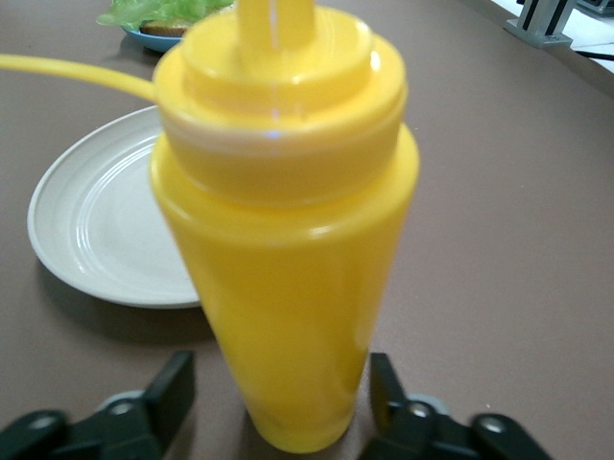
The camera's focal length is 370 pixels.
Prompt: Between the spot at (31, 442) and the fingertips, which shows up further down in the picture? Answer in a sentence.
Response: The spot at (31, 442) is further down in the picture.

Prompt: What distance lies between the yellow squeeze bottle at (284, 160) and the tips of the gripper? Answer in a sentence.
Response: The distance separating the yellow squeeze bottle at (284, 160) from the fingertips is 0.14 m.

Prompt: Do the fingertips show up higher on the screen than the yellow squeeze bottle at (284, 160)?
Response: No.

